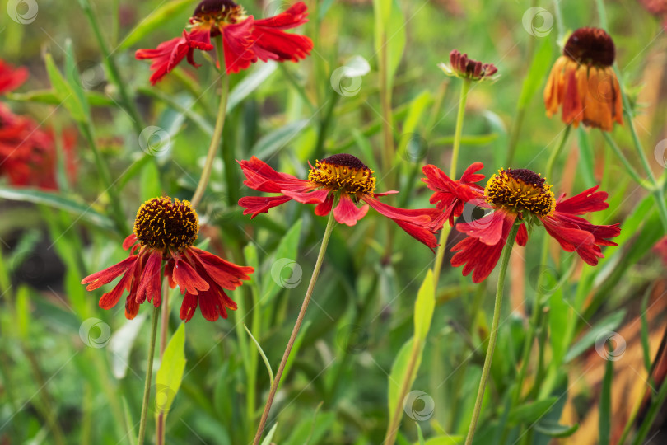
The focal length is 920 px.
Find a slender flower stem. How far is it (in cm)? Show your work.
Location: (538, 288)
Opposite edges: (514, 405), (568, 125)
Size in the image = sqrt((568 - 514)^2 + (405 - 125)^2) = 285 px
Real size: about 9.5 cm
Depth = focal length * real size / size in the image = 920 * 9.5 / 285 = 30.7 cm
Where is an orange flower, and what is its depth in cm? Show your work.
Location: (585, 81)
Opposite edges: (585, 28), (586, 124)
Size in the image = sqrt((586 - 585)^2 + (124 - 28)^2) = 96 px
Real size: about 3.1 cm
Depth = focal length * real size / size in the image = 920 * 3.1 / 96 = 29.7 cm
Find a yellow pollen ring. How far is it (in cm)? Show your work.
Location: (520, 193)
Opposite edges: (487, 184), (555, 202)
Size in the image = sqrt((555 - 487)^2 + (202 - 184)^2) = 70 px
Real size: about 1.8 cm
Depth = focal length * real size / size in the image = 920 * 1.8 / 70 = 23.7 cm
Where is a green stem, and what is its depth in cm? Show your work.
Location: (451, 175)
Opposite edges: (436, 288), (466, 79)
Size in the image = sqrt((466 - 436)^2 + (288 - 79)^2) = 211 px
Real size: about 5.9 cm
Depth = focal length * real size / size in the image = 920 * 5.9 / 211 = 25.7 cm
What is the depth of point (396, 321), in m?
0.383
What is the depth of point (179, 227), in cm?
23.8
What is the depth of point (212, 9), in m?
0.279
